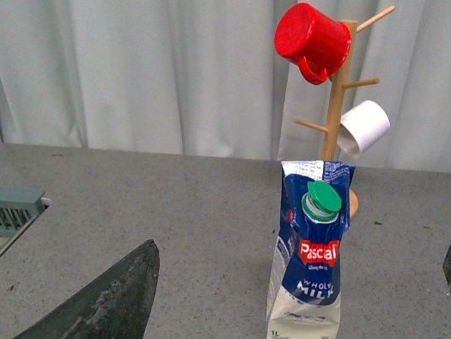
Operator: Suppose a haze effect is added that grows stronger toward the top of the picture; which of the red cup at pixel (312, 40) or the small white cup at pixel (365, 124) looks hazier?
Robot: The red cup.
Operator: Compared with panning right, does panning the camera left carry more or less chance of the wooden mug tree blocking the middle of the view?
Robot: Less.
Operator: Suppose a robot must pull the red cup at pixel (312, 40), not push it, so it ends up further off-centre in the image. Which side of the red cup at pixel (312, 40) should the gripper hold, left or right?
Robot: Right.
